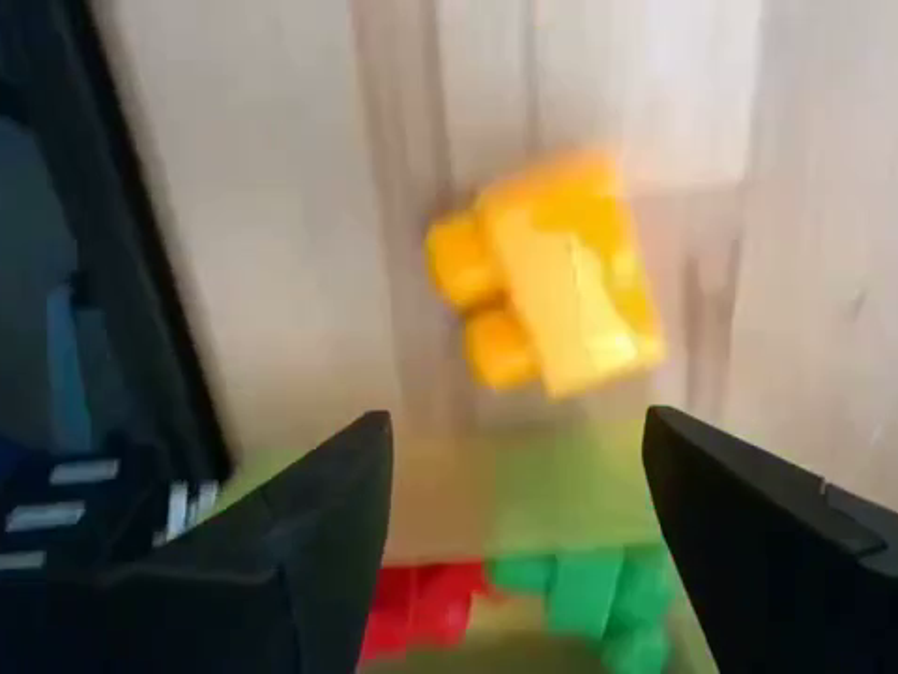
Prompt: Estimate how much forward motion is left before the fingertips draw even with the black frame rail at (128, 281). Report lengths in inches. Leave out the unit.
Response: 4

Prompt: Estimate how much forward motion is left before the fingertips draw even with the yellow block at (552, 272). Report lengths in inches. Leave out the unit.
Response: 3

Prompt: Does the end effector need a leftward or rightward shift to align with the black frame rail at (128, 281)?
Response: left

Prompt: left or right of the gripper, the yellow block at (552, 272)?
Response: right

